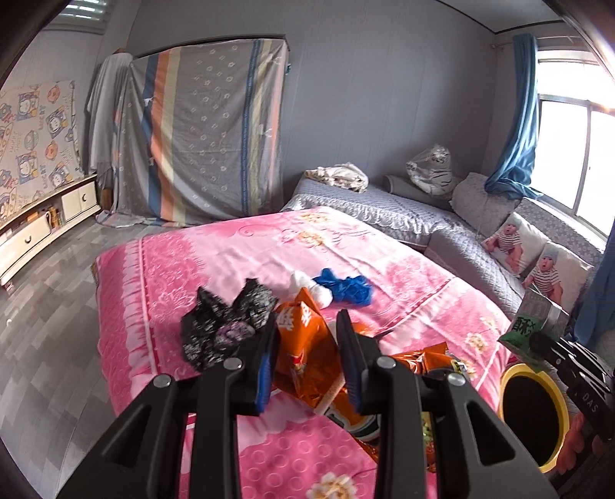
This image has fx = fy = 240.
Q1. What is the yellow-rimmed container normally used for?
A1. It is normally used for holding rubbish or other loose items.

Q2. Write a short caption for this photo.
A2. Gripper over litter on a pink floral cover

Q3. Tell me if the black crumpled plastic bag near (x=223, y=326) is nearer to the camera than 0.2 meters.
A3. No

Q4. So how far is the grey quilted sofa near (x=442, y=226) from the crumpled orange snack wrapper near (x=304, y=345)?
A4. About 1.64 meters

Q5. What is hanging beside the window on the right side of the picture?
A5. a blue curtain

